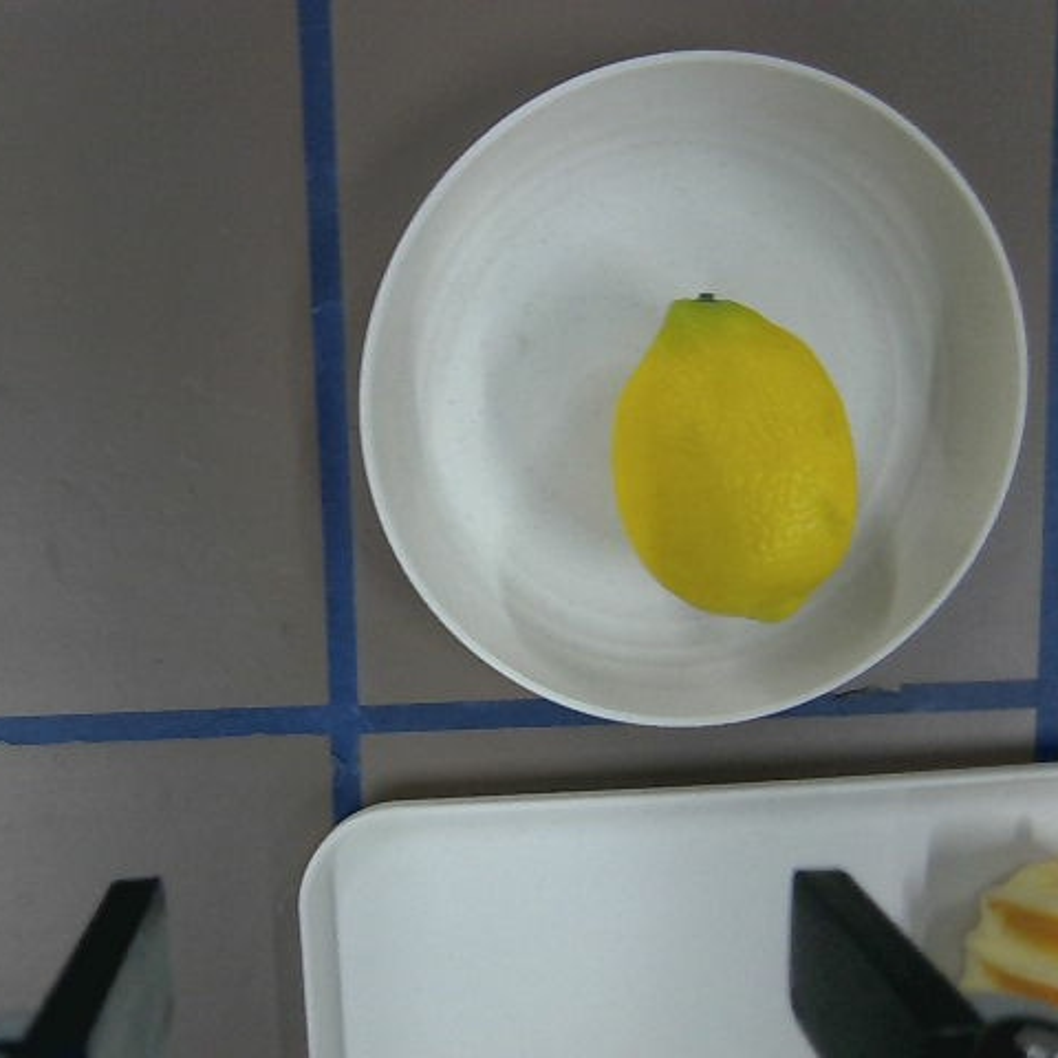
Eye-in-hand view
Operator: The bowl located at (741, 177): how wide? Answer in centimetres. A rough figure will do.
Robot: 20 centimetres
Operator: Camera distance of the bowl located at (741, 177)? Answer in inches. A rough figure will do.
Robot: 12 inches
